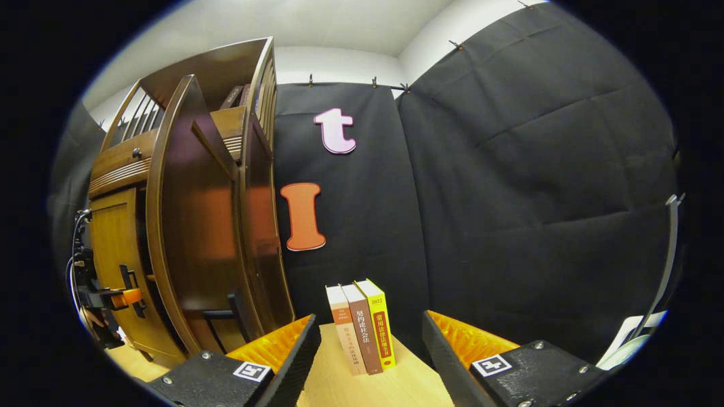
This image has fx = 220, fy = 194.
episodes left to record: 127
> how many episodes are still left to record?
There are 127 episodes left to record.
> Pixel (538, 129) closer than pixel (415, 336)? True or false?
true
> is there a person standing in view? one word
No
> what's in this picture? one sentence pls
A fisheye view of a gripper's two jaws in front of three upright books, with a brown wooden cabinet on the left and black cloth hung behind.
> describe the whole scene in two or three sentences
Three books stand side by side on a light wooden surface, with a gripper's black and orange jaws reaching in from the bottom. Black cloth covers the walls behind, with a pink letter t and an orange-red letter I on it. A tall brown wooden cabinet takes up the left side.
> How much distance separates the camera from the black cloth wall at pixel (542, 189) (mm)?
513
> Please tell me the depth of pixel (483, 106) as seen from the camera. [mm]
697
